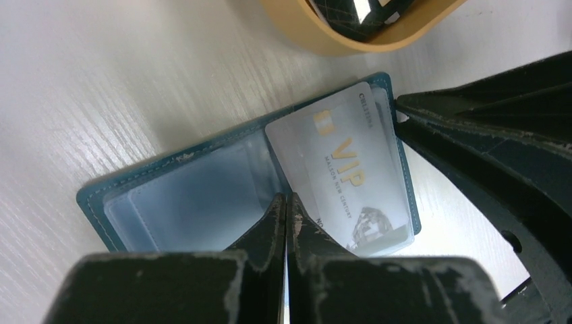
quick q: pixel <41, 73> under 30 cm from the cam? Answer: yep
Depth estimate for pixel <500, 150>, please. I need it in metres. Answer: 0.103 m
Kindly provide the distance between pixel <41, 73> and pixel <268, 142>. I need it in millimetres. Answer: 90 mm
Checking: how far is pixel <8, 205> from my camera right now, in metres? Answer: 0.113 m
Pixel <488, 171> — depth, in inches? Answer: 4.7 in
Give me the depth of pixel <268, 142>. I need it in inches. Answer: 5.4 in
